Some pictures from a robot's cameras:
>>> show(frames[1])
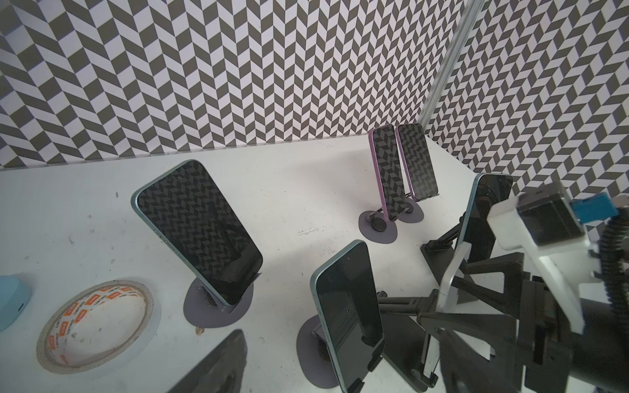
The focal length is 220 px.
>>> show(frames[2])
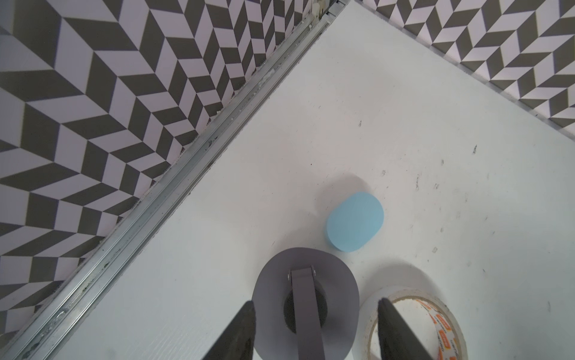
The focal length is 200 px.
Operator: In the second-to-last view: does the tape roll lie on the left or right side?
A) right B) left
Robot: B
